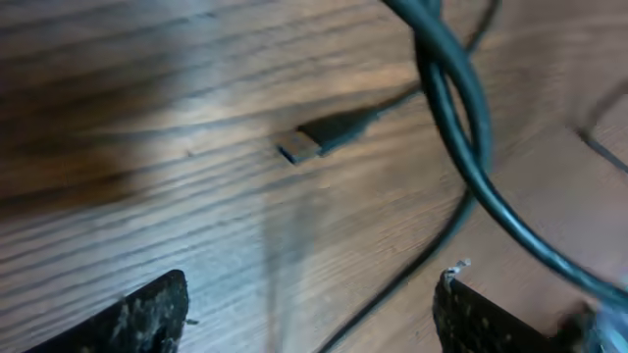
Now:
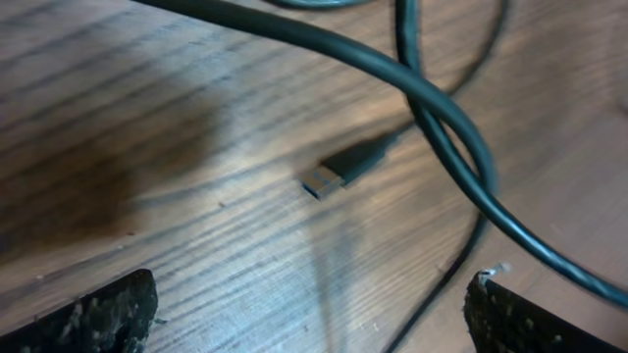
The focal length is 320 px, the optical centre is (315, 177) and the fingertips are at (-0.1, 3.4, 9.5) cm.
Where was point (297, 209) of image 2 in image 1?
[268, 170]
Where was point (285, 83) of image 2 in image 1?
[273, 33]
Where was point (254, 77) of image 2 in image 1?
[241, 20]
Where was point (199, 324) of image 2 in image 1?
[149, 277]
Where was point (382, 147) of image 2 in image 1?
[362, 121]
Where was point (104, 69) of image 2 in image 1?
out of view
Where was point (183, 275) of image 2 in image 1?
[137, 223]
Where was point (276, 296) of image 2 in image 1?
[234, 258]
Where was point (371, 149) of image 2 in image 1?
[351, 121]
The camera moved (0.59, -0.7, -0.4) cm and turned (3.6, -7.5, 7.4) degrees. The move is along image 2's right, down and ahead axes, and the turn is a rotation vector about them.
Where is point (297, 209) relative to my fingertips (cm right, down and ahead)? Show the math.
Same point in image 1: (268, 170)
Lens distortion: small
With the camera's turn undone = (268, 170) rotated by (-3.6, 7.5, -7.4) degrees = (311, 193)
Shift in y = 193 - 209 = -16 px
Pixels from centre = 193 - 177 = 16 px
Depth = (focal length · move down - pixels from centre · move ahead) / shift = (320 · (-0.7) - 16 · (-0.4)) / (-16) = (-224 - (-6.4)) / (-16) = -217.6 / (-16) = 13.6 cm
Right of the camera = (x - centre x) · depth / focal length = (297 - 315) · 13.6 / 320 = -0.8 cm
Down from the camera = (y - centre y) · depth / focal length = (209 - 177) · 13.6 / 320 = 1.4 cm
From the fingertips = (right, down, depth) - fingertips = (-0.8, 1.4, 13.6) - (-0.1, 3.4, 9.5) = (-0.7, -2.0, 4.1) cm
Between the fingers? no
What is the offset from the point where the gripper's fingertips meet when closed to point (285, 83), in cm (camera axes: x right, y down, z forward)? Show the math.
Same point in image 1: (273, 33)
Lens distortion: small
With the camera's turn undone = (273, 33) rotated by (-3.6, 7.5, -7.4) degrees = (299, 62)
Shift in y = 62 - 83 = -21 px
Pixels from centre = 62 - 177 = -115 px
Depth = (focal length · move down - pixels from centre · move ahead) / shift = (320 · (-0.7) - (-115) · (-0.4)) / (-21) = (-224 - 46) / (-21) = -270 / (-21) = 12.9 cm
Right of the camera = (x - centre x) · depth / focal length = (285 - 315) · 12.9 / 320 = -1.2 cm
Down from the camera = (y - centre y) · depth / focal length = (83 - 177) · 12.9 / 320 = -3.8 cm
From the fingertips = (right, down, depth) - fingertips = (-1.2, -3.8, 12.9) - (-0.1, 3.4, 9.5) = (-1.1, -7.2, 3.4) cm
Between the fingers? no
